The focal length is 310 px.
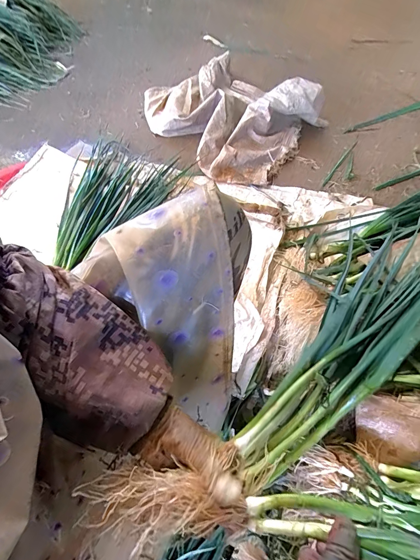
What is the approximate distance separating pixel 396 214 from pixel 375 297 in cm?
30.7

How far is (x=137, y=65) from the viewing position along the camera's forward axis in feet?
4.386

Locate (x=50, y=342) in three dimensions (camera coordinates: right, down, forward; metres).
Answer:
(-0.156, 0.061, 0.305)

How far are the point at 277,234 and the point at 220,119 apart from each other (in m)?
0.440

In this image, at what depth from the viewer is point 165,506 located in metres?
0.286

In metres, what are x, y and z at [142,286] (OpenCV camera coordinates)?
(-0.075, 0.007, 0.347)

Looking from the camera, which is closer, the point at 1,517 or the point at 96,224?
the point at 1,517

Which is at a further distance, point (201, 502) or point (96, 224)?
point (96, 224)

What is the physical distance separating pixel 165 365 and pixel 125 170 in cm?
80.6

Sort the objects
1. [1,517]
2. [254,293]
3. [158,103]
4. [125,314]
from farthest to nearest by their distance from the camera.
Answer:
1. [158,103]
2. [254,293]
3. [125,314]
4. [1,517]

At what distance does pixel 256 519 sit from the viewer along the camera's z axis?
306 millimetres

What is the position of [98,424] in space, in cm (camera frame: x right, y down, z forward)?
(-11.7, 15.1, 32.8)

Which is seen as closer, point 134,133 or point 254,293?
point 254,293

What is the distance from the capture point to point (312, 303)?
0.590 meters

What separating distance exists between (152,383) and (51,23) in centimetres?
176.3

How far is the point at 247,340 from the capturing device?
66.5cm

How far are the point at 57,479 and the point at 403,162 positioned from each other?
107.6 centimetres

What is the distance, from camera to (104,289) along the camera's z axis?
35.6cm

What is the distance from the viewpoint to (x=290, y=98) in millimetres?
884

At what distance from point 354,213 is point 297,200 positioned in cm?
15.9

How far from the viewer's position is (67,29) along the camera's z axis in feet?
4.600

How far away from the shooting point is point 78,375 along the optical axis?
29.8cm

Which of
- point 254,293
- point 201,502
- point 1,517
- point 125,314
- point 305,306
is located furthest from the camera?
point 254,293
